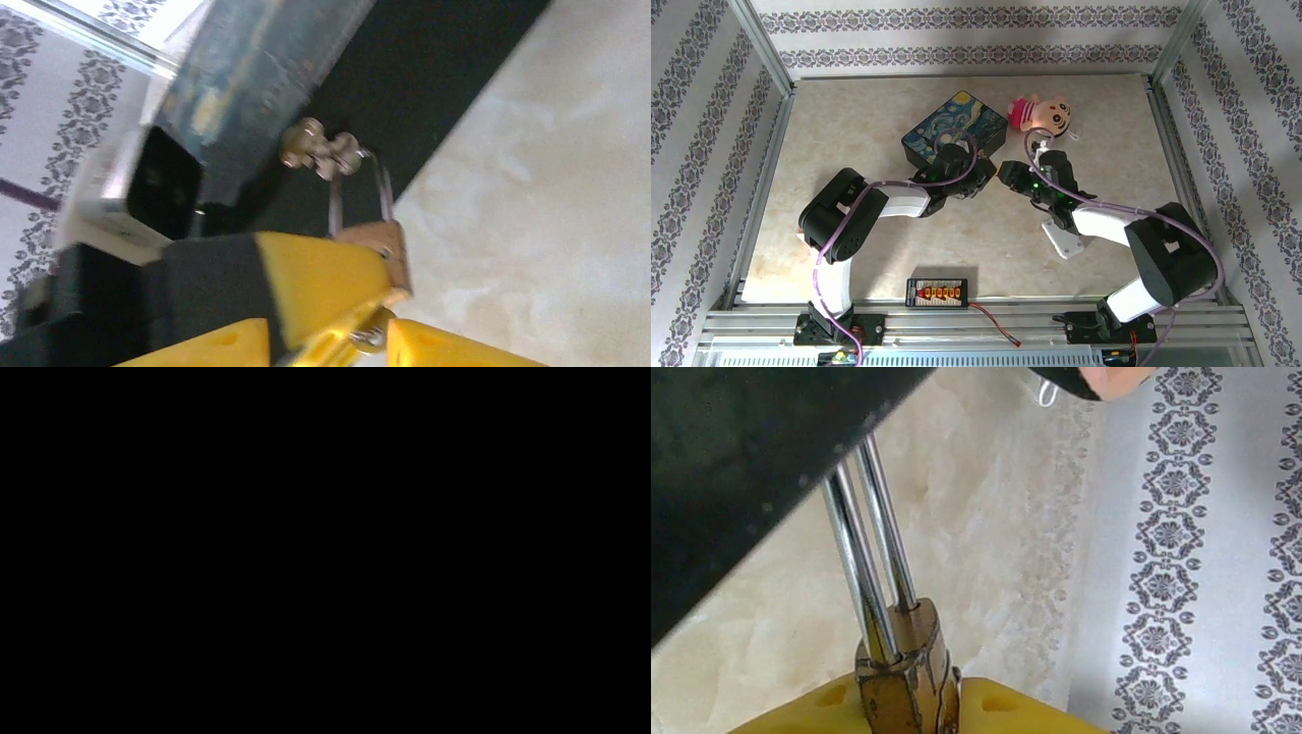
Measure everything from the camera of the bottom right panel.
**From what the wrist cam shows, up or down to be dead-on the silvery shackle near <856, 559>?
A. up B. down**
A.

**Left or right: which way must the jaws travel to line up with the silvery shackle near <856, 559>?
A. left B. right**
A.

